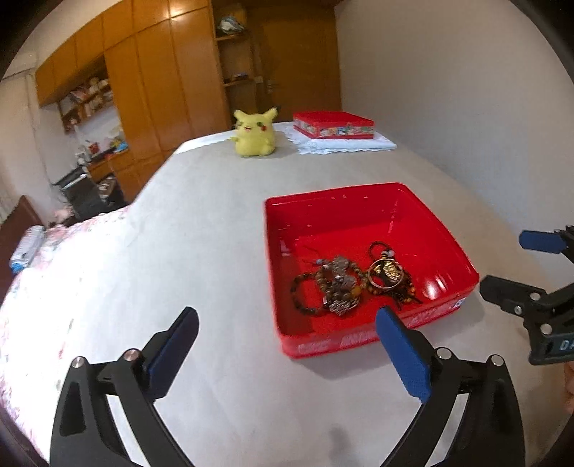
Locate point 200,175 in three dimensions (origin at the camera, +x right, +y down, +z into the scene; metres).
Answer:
(-0.263, -0.209, 0.610)

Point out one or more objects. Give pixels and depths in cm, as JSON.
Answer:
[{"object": "red tray", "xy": [445, 252], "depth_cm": 26.2}]

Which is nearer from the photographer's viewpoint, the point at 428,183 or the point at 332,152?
the point at 428,183

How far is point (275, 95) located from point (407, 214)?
8.247ft

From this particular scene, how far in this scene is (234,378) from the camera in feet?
0.69

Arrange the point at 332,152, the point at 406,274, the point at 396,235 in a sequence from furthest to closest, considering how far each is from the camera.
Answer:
the point at 332,152, the point at 396,235, the point at 406,274

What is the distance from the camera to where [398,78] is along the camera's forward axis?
1134 mm

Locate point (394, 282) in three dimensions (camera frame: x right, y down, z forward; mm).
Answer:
(146, 52, 273)

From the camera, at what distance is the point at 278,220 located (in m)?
0.37

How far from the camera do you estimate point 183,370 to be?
8.50 inches

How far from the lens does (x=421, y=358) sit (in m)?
0.06

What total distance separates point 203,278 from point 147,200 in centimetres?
40.4

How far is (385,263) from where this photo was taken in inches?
11.48

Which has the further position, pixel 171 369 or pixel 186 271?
pixel 186 271

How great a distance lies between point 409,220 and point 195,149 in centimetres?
87.6

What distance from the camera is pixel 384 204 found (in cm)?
37.4

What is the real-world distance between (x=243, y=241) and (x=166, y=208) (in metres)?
0.27

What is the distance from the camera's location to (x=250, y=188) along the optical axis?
51.0 cm
